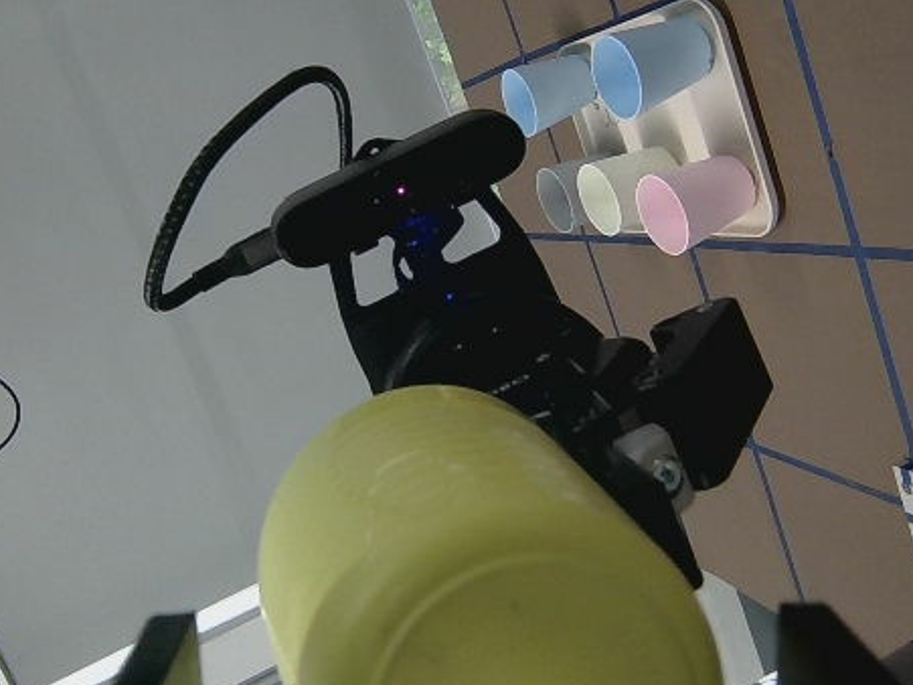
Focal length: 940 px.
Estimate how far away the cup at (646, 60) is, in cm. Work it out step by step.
Actual size ≈ 10.0 cm
Endpoints: (598, 88), (703, 30)
Size in pixels = √((703 - 598)² + (88 - 30)²) = 120 px
Distance = focal length · actual size / size in pixels = 940 · 10.0 / 120 = 78.3 cm
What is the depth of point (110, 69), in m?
1.932
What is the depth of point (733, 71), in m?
0.802
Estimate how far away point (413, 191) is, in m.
0.306
